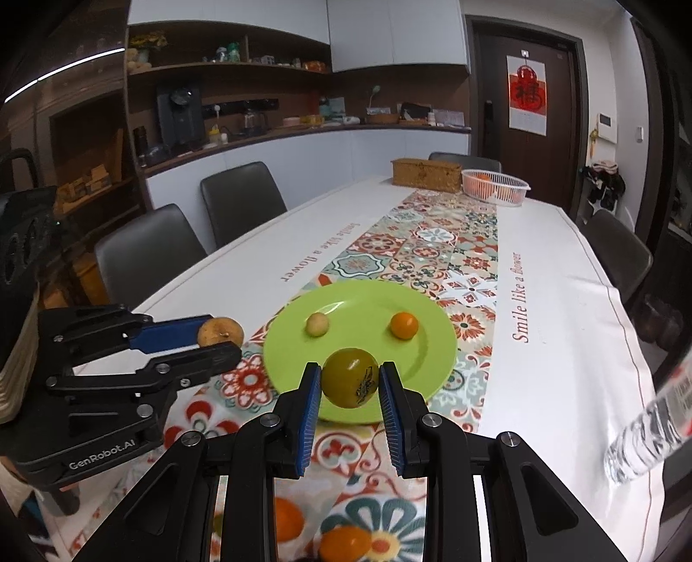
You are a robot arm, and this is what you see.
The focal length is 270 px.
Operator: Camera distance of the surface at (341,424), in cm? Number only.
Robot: 22.7
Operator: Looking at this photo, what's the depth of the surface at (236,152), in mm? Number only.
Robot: 998
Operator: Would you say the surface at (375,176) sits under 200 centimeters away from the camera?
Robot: yes
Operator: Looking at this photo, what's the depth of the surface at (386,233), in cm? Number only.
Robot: 56.8
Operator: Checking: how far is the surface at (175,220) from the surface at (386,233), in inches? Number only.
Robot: 27.8
